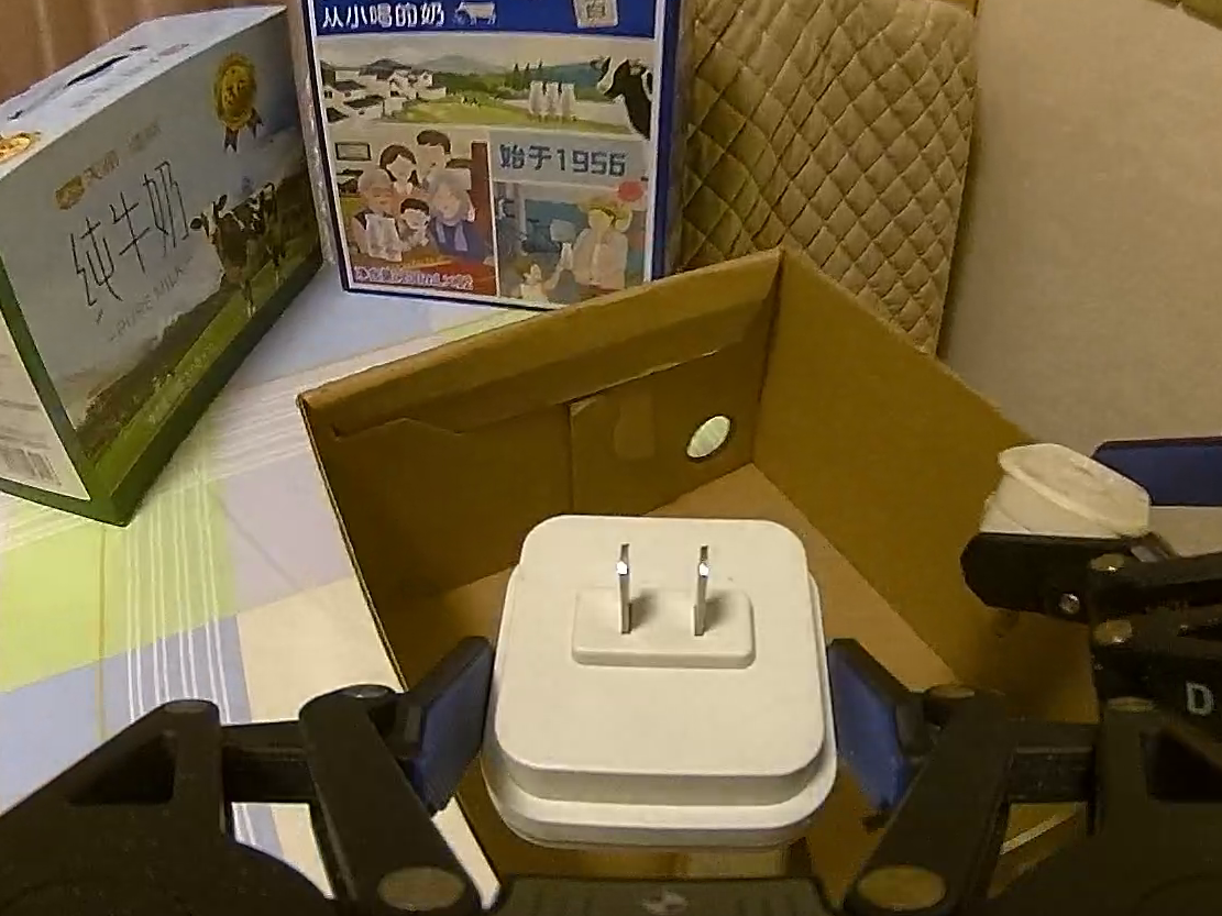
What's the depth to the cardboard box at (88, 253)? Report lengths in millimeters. Looks like 316 mm.
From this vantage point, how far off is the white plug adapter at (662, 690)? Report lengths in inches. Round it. The camera is 5 in from the white plug adapter at (662, 690).
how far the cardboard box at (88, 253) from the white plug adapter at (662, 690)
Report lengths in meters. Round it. Close to 0.36 m.
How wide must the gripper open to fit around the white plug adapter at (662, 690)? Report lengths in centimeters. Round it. Around 5 cm across.
